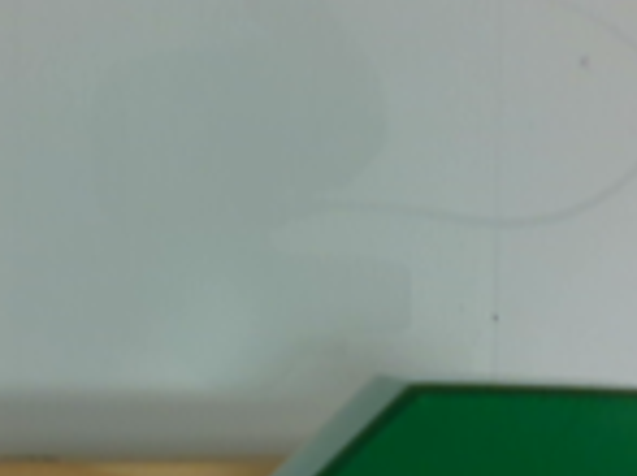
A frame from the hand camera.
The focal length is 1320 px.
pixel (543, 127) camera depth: 35.9cm
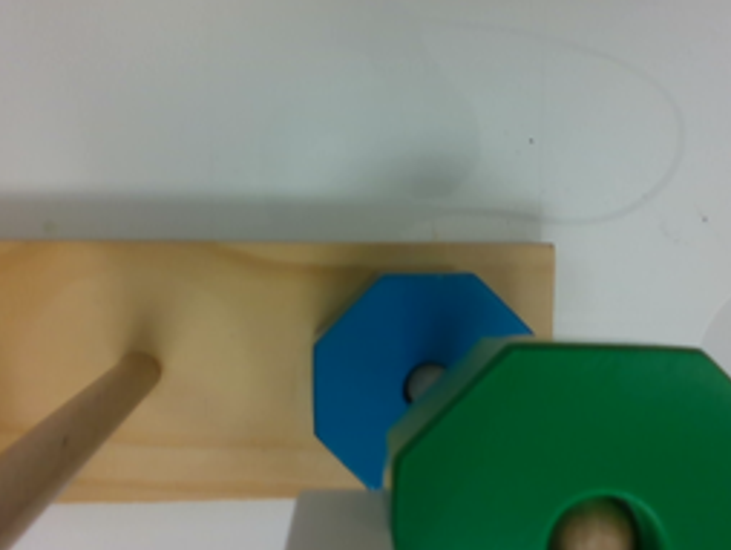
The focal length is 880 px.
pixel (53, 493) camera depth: 16.3cm
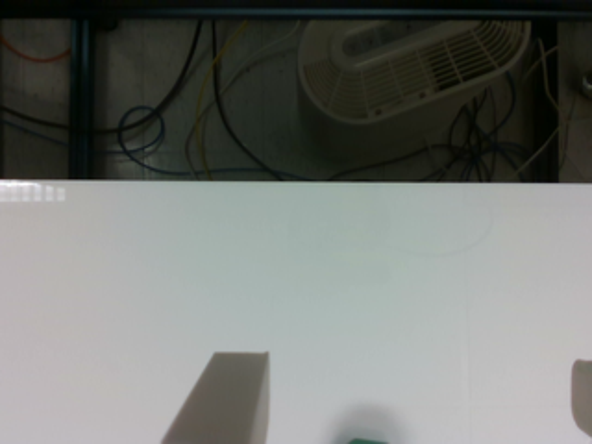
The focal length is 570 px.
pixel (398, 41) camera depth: 96.9cm
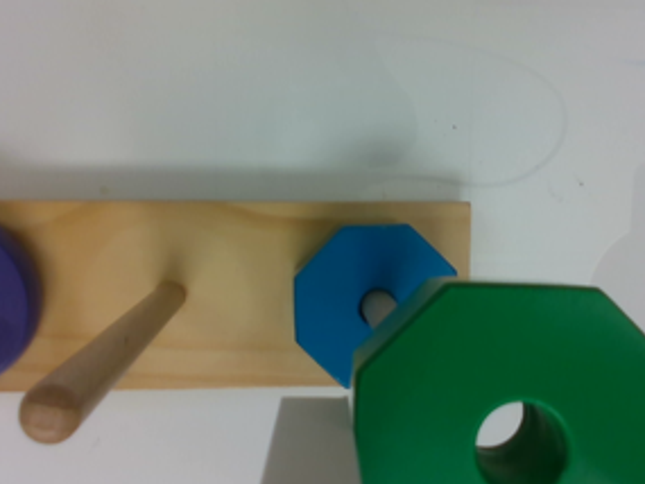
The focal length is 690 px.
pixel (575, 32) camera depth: 33.0cm
